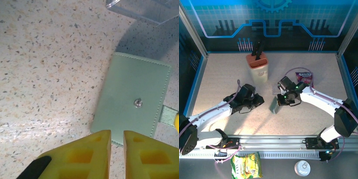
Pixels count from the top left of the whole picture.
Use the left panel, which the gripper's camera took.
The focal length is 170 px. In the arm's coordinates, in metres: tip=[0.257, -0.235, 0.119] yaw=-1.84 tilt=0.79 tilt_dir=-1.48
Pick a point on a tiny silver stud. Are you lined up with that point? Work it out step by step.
Tiny silver stud: pixel (138, 102)
Where the gripper would land if lowered straight down: (44, 94)
Gap right in the image ≈ 0.086 m
Gap up in the image ≈ -0.017 m
Image right, in the arm's axes = (cos(yaw), sin(yaw)) = (cos(-1.84), sin(-1.84)) = (-0.266, -0.964)
Image up, in the arm's axes = (-sin(yaw), cos(yaw)) = (0.964, -0.266)
Move = gap right × image right + gap up × image up = 0.086 × (-0.266, -0.964) + (-0.017) × (0.964, -0.266) = (-0.039, -0.078) m
Target = tip + move = (0.257, -0.235) + (-0.039, -0.078) = (0.218, -0.313) m
Distance to move = √((-0.039)² + (-0.078)²) = 0.087 m
Lined up (within 0.02 m)? 0.087 ≥ 0.02, so no
